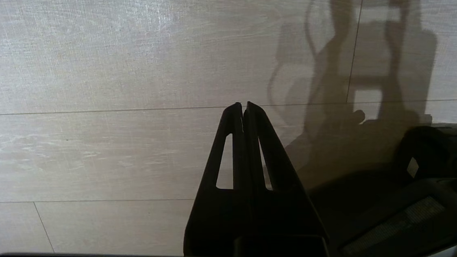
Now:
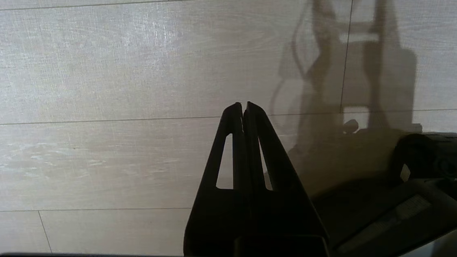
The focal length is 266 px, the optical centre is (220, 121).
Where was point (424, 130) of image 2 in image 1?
[434, 121]
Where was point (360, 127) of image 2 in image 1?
[366, 117]
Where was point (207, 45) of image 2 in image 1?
[205, 31]
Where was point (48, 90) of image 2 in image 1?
[36, 79]
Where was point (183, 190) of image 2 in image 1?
[181, 181]
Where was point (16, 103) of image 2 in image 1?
[3, 92]
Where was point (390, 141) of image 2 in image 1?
[397, 132]
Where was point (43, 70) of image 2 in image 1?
[29, 58]
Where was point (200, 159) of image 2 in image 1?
[198, 151]
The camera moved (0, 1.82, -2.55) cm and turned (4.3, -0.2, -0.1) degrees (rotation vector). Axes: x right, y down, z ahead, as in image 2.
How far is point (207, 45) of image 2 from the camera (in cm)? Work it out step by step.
Same point in image 1: (205, 31)
Lens distortion: small
Corrected for the turn = (205, 31) rotated by (-4.3, 0.2, 0.1) degrees = (206, 53)
Disparity in y = 53 - 45 = 8 px, too small to triangulate
Depth by eye ≈ 44.1 cm
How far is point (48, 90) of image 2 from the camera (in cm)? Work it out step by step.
Same point in image 1: (36, 79)
Lens distortion: small
Corrected for the turn = (36, 79) rotated by (-4.3, 0.2, 0.1) degrees = (39, 99)
Disparity in x = 39 - 48 = -9 px, too small to triangulate
Depth by eye ≈ 47.5 cm
